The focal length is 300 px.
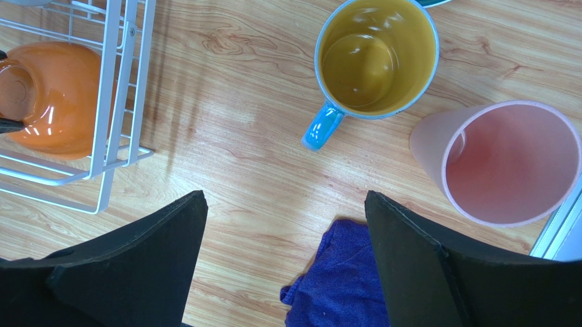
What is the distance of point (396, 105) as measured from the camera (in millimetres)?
223

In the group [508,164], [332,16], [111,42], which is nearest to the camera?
[332,16]

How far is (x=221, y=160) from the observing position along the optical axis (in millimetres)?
353

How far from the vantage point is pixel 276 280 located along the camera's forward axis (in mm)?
379

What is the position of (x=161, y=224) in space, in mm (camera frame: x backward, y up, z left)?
(-98, -20, 43)

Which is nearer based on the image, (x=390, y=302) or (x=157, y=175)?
(x=390, y=302)

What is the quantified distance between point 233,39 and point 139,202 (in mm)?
230

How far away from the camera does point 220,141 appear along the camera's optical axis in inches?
13.72

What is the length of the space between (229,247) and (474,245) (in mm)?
331

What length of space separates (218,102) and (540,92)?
0.339 meters

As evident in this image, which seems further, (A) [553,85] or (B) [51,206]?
(B) [51,206]

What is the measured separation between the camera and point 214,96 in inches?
13.32

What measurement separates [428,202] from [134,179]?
353 mm

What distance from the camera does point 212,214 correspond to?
1.209 ft

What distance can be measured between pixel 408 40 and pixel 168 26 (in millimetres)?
252

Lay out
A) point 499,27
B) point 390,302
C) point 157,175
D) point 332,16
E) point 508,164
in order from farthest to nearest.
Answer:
1. point 157,175
2. point 499,27
3. point 508,164
4. point 332,16
5. point 390,302

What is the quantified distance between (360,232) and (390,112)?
0.170 m

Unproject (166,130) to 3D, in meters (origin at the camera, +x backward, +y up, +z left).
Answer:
(-0.352, 0.039, 0.147)

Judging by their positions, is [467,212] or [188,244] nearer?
[188,244]

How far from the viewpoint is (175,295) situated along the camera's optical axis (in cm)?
10.9

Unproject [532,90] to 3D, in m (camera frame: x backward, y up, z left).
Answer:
(-0.308, 0.074, -0.248)

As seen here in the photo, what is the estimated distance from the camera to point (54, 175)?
0.377 m

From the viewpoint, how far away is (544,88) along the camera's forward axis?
1.004 ft
